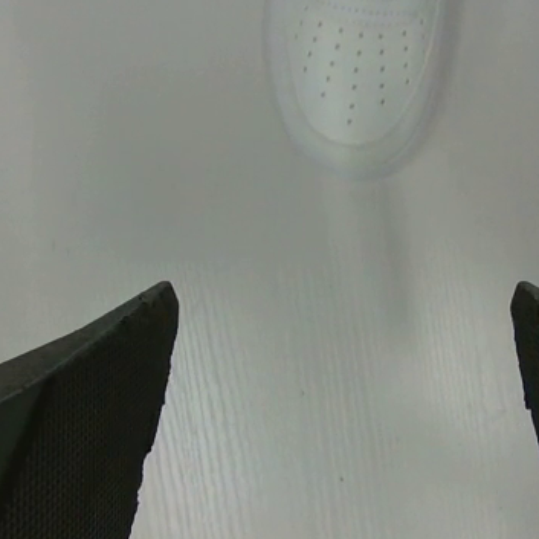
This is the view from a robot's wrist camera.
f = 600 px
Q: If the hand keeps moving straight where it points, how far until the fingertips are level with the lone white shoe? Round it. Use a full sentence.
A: Counting only the direction the gripper points, the lone white shoe is ahead of the jaw tips by 0.16m.
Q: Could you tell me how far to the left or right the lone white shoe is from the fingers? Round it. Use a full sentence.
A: The horizontal offset in the image from the tool tip to the lone white shoe is 0.01m right.
